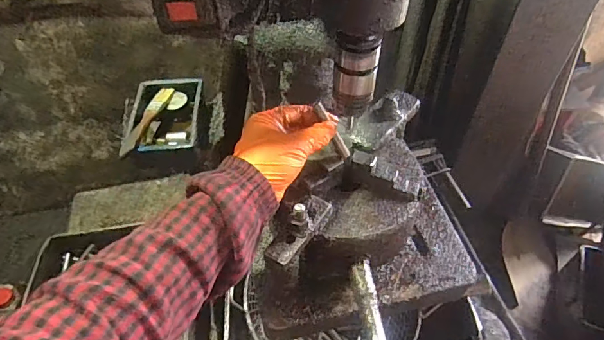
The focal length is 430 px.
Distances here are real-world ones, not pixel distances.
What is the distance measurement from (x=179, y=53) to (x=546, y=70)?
1100 millimetres

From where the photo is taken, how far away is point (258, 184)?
1.347ft

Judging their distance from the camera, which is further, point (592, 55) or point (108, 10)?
point (592, 55)

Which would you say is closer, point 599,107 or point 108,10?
point 108,10

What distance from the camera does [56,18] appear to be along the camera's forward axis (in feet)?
4.041

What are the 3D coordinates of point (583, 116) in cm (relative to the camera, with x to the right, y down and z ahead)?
(128.4, -24.5, 189.2)

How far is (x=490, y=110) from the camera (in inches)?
45.32

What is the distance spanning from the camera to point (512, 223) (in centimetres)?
153.9

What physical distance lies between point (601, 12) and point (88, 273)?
2.066m

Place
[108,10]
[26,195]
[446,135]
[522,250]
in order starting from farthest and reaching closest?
[26,195], [522,250], [446,135], [108,10]

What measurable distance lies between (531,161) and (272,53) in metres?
1.160

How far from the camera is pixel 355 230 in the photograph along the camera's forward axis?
0.480 meters

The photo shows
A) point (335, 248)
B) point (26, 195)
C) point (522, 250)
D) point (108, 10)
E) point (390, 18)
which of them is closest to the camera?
point (390, 18)

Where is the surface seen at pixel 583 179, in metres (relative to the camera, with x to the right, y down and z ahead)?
(1.294, 0.044, 1.915)

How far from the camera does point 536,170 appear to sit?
4.671 feet

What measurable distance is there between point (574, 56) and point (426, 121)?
51.9 centimetres

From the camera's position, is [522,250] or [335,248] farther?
[522,250]

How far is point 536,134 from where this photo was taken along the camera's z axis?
52.54 inches

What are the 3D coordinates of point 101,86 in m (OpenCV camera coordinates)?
(-0.649, -0.273, 1.444)

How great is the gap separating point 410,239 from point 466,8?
1.040 metres

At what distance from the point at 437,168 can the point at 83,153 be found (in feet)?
4.167

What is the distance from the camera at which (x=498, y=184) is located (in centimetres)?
142.3

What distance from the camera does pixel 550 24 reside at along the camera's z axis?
0.987 m
